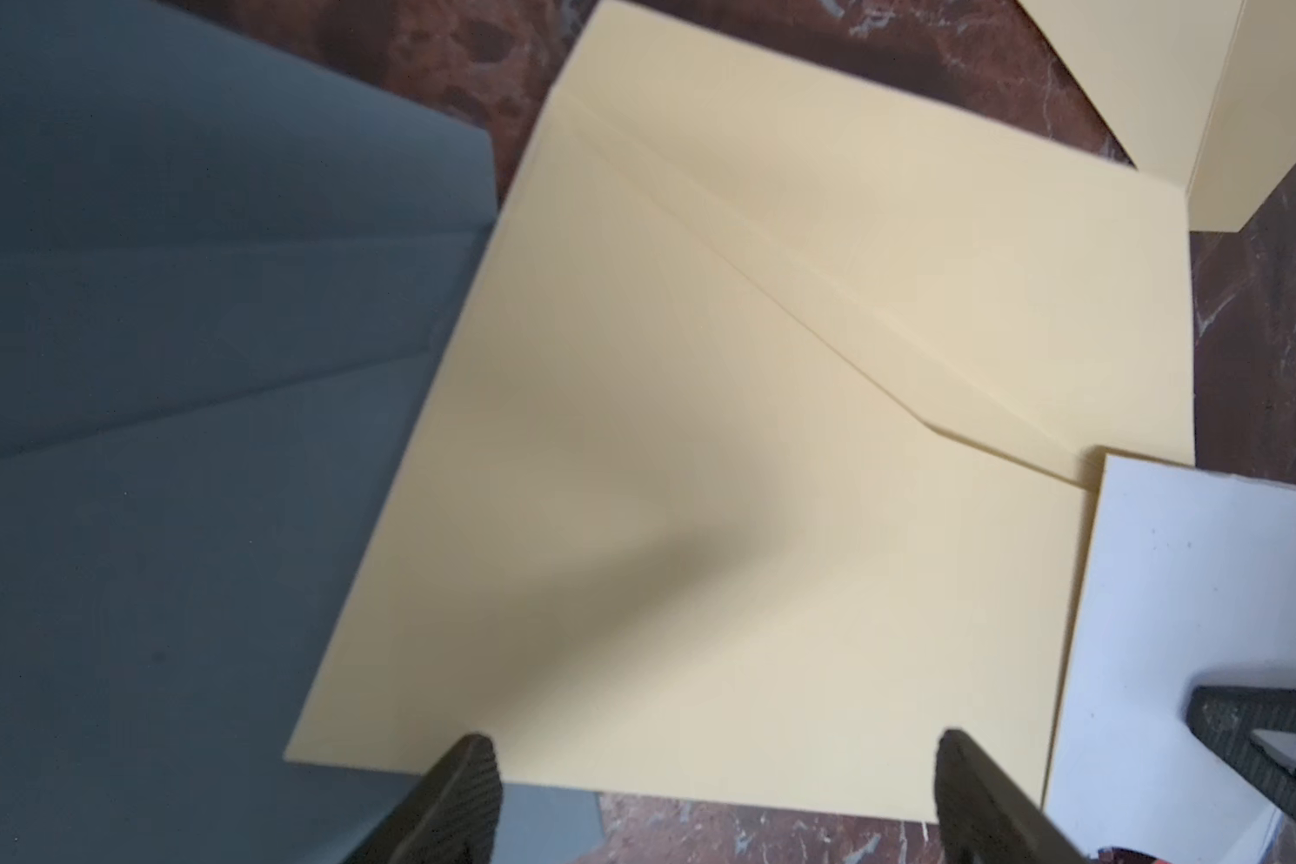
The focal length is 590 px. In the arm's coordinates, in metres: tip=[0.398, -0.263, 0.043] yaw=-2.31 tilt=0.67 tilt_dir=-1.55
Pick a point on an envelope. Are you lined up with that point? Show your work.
Envelope: pixel (724, 556)
Where the gripper would land if lowered straight down: (654, 696)
Gap right in the picture ≈ 0.015 m
Gap up in the picture ≈ 0.026 m
Picture right, in the arm's axes = (cos(yaw), sin(yaw)) = (cos(-2.31), sin(-2.31)) = (-0.674, -0.739)
Picture up, in the arm's axes = (-sin(yaw), cos(yaw)) = (0.739, -0.674)
Move = gap right × picture right + gap up × picture up = 0.015 × (-0.674, -0.739) + 0.026 × (0.739, -0.674) = (0.009, -0.029) m
New position = tip + move = (0.398, -0.263) + (0.009, -0.029) = (0.407, -0.292) m
Length of the move = √(0.009² + (-0.029)²) = 0.030 m
Lined up (within 0.02 m)? 0.030 ≥ 0.02, so no
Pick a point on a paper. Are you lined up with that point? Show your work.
Paper: pixel (1218, 556)
Where the gripper would land if lowered straight down: (654, 696)
Gap right in the picture ≈ 0.183 m
Gap up in the picture ≈ 0.011 m
Picture right, in the arm's axes = (cos(yaw), sin(yaw)) = (cos(-2.31), sin(-2.31)) = (-0.674, -0.739)
Picture up, in the arm's axes = (-sin(yaw), cos(yaw)) = (0.739, -0.674)
Move = gap right × picture right + gap up × picture up = 0.183 × (-0.674, -0.739) + 0.011 × (0.739, -0.674) = (-0.115, -0.143) m
New position = tip + move = (0.398, -0.263) + (-0.115, -0.143) = (0.283, -0.406) m
Length of the move = √((-0.115)² + (-0.143)²) = 0.184 m
Lined up (within 0.02 m)? 0.184 ≥ 0.02, so no
